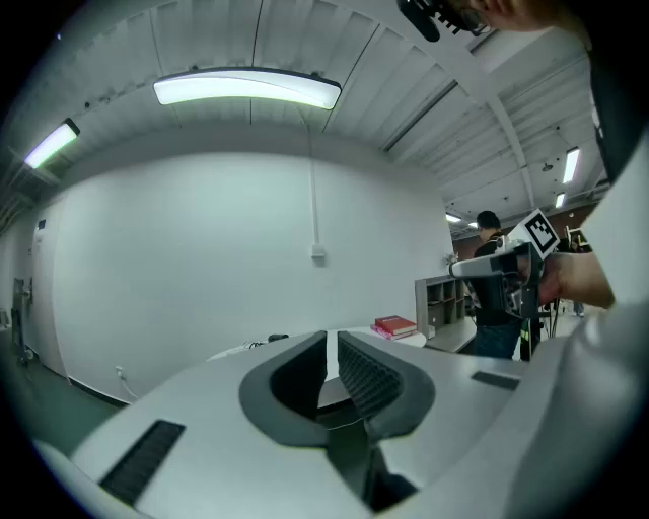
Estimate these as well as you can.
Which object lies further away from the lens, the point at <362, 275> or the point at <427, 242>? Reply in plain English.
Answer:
Looks like the point at <427, 242>.
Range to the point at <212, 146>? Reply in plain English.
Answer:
Roughly 0.93 metres from the viewpoint.
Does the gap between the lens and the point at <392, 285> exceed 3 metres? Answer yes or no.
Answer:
no
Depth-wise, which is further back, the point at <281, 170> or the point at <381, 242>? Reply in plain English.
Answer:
The point at <381, 242> is the more distant one.
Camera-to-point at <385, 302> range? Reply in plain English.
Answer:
Close to 1.27 metres.
